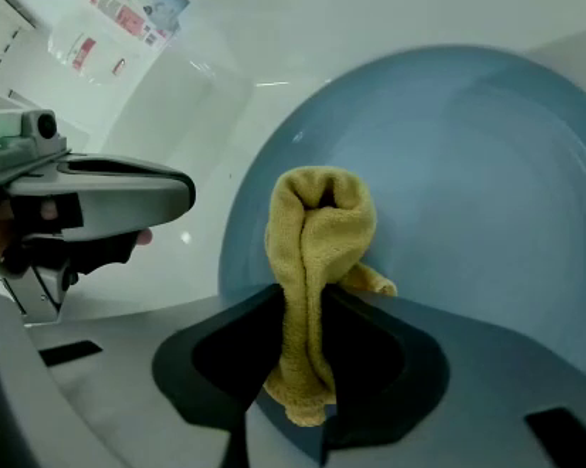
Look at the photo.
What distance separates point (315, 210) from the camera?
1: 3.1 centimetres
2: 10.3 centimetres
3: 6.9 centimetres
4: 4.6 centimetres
2
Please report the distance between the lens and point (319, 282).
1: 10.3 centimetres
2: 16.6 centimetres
1
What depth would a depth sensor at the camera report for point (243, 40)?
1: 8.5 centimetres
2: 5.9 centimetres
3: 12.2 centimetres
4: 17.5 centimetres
4
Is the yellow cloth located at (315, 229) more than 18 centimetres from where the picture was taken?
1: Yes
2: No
2
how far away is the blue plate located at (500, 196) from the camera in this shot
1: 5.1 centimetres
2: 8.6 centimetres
2
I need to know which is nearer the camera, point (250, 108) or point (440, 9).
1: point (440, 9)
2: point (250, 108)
1
